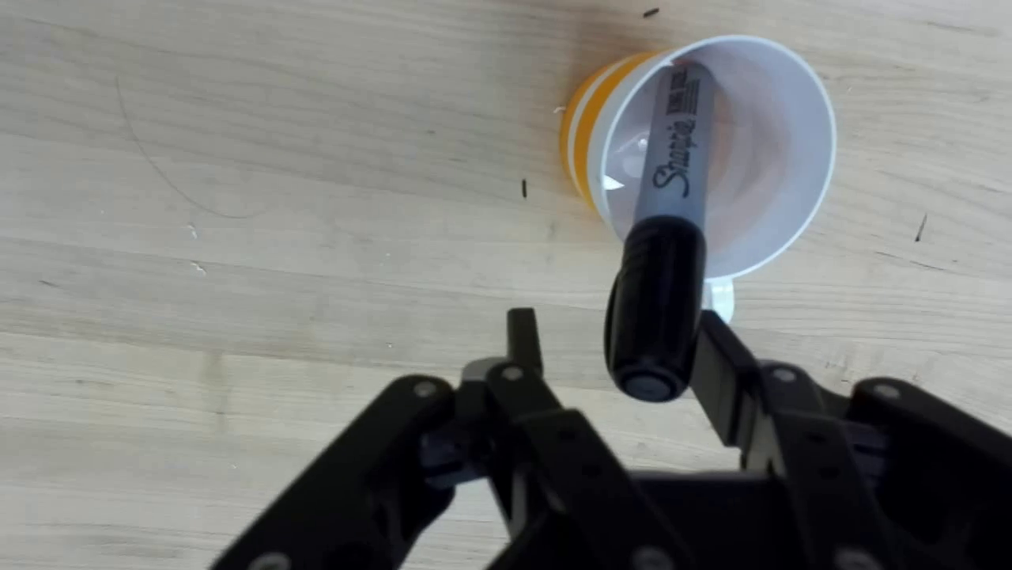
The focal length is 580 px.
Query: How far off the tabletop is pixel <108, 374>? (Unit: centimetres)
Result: approx. 0.0 centimeters
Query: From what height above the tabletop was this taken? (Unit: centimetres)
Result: approx. 24.9 centimeters
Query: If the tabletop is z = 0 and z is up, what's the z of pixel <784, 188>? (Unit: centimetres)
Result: approx. 7.0 centimeters
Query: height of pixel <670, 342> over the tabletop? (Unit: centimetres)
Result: approx. 12.4 centimeters
